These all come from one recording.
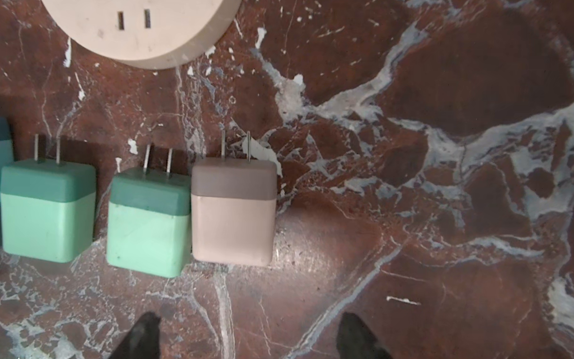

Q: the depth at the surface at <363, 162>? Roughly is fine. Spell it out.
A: eighteen centimetres
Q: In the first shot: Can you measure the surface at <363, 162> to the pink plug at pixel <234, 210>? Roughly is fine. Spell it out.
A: seven centimetres
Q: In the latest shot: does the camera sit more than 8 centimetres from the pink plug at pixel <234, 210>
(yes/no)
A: yes
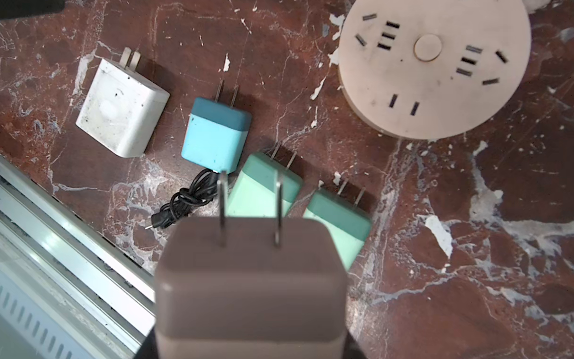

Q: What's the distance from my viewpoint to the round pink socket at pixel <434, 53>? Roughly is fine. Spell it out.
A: nineteen centimetres
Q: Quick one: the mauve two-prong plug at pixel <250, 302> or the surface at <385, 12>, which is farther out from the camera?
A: the surface at <385, 12>
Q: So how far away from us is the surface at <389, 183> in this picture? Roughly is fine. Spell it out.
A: twenty-four centimetres
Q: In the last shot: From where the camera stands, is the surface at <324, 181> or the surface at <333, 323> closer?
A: the surface at <333, 323>
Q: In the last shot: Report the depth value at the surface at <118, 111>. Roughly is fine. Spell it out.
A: twenty-three centimetres
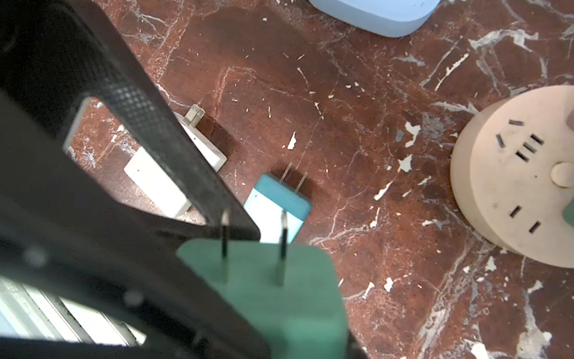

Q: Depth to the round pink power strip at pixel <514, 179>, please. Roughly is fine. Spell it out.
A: twenty-one centimetres
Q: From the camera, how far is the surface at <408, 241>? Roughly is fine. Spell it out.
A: twenty-five centimetres
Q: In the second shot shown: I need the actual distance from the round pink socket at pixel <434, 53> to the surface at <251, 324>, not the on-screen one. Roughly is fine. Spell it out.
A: eighteen centimetres
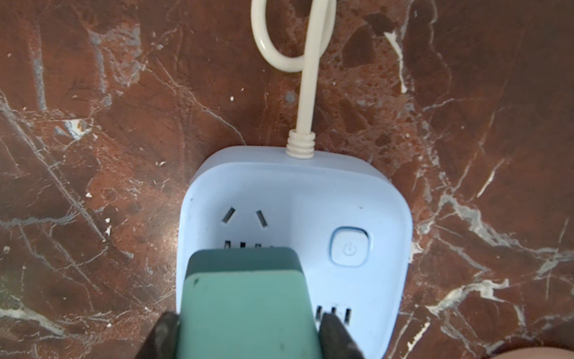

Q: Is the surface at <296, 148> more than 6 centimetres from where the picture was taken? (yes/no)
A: yes
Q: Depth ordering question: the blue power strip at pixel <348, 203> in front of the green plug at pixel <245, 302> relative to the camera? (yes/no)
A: no
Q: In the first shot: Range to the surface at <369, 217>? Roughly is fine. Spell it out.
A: eighteen centimetres
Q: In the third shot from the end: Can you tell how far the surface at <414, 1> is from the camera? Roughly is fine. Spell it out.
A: nineteen centimetres
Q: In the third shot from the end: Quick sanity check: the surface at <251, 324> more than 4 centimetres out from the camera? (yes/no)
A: yes
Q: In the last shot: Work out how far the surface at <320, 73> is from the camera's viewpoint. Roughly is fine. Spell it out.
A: fifteen centimetres
